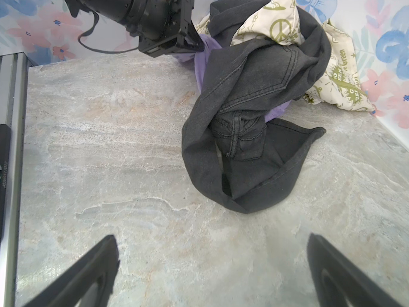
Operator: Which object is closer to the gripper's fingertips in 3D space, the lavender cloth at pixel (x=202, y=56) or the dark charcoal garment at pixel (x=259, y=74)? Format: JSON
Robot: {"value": "dark charcoal garment"}
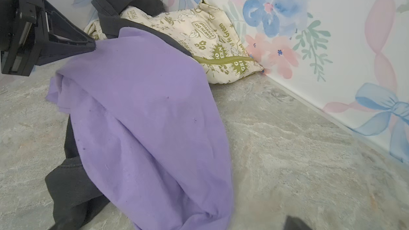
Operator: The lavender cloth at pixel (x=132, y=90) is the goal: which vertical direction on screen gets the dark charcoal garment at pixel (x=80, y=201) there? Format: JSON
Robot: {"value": "up"}
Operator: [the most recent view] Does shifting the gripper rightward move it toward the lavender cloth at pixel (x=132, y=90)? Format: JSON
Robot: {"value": false}
